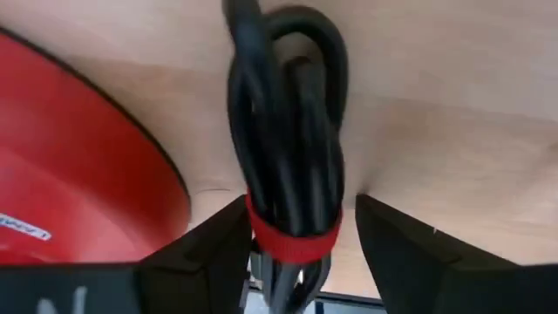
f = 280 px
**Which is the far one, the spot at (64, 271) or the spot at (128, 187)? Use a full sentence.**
Between the spot at (64, 271) and the spot at (128, 187), the more distant from the lens is the spot at (128, 187).

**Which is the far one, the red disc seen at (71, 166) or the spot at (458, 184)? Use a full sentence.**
Between the red disc seen at (71, 166) and the spot at (458, 184), the more distant from the lens is the spot at (458, 184).

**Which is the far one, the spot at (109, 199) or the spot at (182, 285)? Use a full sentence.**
Between the spot at (109, 199) and the spot at (182, 285), the more distant from the lens is the spot at (109, 199).

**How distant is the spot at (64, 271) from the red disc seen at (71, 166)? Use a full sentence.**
Measured in 3D, the distance from the red disc seen at (71, 166) to the spot at (64, 271) is 6.0 cm.

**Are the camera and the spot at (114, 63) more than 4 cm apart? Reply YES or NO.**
YES.

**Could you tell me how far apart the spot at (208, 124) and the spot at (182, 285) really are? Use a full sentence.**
distance from the spot at (208, 124) to the spot at (182, 285) is roughly 6.4 cm

